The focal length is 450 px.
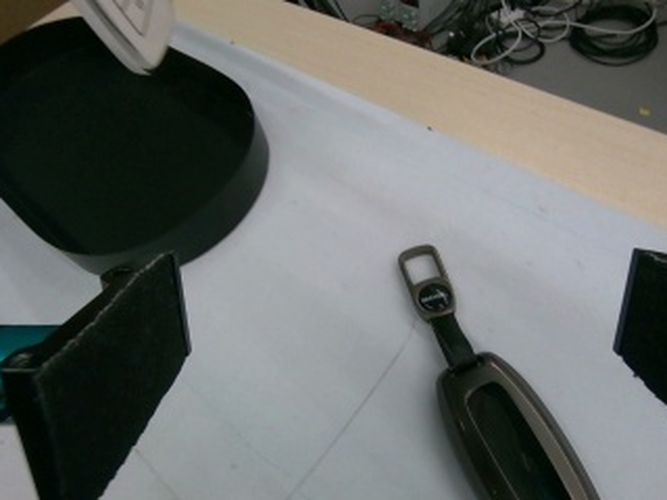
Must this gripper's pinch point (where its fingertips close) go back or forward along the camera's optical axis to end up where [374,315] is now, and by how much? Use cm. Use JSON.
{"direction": "forward", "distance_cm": 11.6}

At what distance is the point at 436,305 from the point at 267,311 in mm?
88

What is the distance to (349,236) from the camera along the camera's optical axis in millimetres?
256

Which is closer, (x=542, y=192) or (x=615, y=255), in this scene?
(x=615, y=255)

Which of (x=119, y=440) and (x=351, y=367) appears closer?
(x=119, y=440)

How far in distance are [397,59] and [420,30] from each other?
1.135 m

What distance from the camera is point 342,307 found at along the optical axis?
0.766ft

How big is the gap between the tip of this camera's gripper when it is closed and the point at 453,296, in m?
0.114

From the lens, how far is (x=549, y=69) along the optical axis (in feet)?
3.854

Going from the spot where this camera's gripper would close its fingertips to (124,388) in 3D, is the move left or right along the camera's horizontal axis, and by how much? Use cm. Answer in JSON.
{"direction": "left", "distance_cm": 4.6}

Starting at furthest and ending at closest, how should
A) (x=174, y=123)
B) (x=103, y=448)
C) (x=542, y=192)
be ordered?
1. (x=174, y=123)
2. (x=542, y=192)
3. (x=103, y=448)

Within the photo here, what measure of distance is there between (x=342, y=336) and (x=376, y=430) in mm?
47

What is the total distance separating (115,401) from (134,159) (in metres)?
0.288

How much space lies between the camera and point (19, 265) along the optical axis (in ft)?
0.973

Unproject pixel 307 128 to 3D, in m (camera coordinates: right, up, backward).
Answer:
(-0.017, 0.083, -0.309)

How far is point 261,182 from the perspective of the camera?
11.15 inches

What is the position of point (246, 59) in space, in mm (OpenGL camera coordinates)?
(-69, 153, -366)

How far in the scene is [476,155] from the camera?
0.267m

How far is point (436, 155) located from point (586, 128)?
103 millimetres

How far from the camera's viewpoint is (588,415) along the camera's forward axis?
185 millimetres

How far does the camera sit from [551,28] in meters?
1.243

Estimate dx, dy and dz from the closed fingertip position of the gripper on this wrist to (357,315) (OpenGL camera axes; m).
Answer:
(-0.001, -0.027, -0.118)

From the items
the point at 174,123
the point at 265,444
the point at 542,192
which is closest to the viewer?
the point at 265,444

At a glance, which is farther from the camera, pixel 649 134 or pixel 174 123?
pixel 174 123

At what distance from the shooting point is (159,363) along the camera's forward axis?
8.3 centimetres

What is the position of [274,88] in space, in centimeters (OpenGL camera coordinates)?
(-4.4, 12.0, -33.9)
